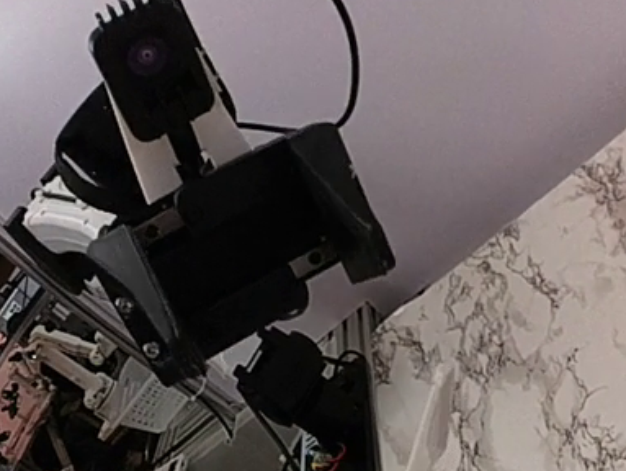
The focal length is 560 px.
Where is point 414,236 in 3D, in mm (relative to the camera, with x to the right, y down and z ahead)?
(134, 1, 736)

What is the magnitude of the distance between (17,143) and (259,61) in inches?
14.12

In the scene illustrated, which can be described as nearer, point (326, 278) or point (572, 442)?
point (572, 442)

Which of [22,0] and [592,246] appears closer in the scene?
[592,246]

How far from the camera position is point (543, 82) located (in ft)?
2.125

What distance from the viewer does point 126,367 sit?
124.7 centimetres

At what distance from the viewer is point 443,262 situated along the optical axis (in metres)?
0.744

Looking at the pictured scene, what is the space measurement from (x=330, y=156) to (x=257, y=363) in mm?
389

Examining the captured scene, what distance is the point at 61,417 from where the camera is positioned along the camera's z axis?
128.55 inches

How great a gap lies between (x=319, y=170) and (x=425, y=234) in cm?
55.4

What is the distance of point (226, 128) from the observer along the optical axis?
240 mm

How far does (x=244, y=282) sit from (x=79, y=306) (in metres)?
0.660

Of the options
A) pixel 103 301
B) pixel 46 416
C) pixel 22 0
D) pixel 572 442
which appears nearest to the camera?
pixel 572 442

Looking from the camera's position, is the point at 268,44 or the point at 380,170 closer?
the point at 268,44

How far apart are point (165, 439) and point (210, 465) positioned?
0.922 feet

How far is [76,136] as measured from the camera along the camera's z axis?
0.919 feet

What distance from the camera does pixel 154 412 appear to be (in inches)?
41.93

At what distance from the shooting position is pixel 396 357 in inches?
25.51

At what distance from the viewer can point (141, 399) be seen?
1033mm

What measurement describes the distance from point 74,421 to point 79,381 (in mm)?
2262

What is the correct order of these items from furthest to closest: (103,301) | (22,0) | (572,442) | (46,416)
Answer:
(46,416) > (103,301) > (22,0) > (572,442)

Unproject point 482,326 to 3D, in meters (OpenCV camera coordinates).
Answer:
(0.178, 0.094, 0.565)

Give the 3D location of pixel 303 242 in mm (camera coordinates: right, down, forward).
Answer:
(-4, 3, 241)
